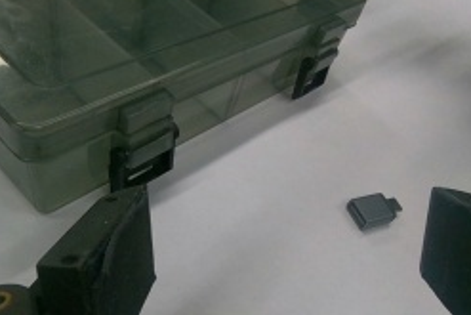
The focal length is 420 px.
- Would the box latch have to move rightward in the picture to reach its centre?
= yes
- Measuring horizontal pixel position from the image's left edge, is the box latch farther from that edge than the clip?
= no
